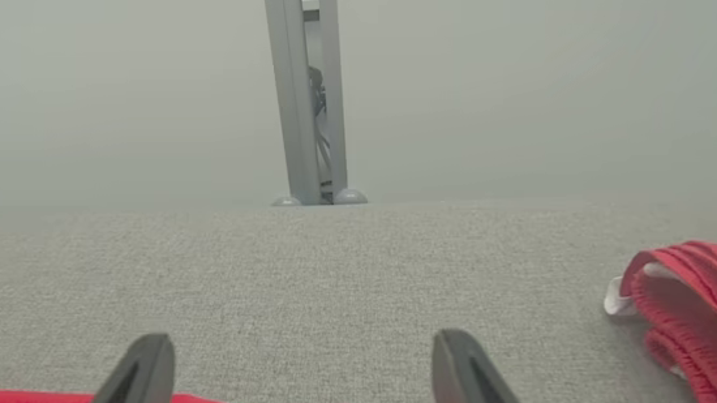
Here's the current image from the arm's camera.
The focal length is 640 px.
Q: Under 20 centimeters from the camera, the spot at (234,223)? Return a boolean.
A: false
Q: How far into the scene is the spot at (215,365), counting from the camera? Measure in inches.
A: 10.7 inches
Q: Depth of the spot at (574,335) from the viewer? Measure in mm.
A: 286 millimeters
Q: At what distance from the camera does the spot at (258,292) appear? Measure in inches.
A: 12.9 inches
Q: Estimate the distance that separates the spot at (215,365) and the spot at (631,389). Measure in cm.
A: 17.0 centimeters
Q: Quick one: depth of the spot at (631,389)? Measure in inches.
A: 10.0 inches
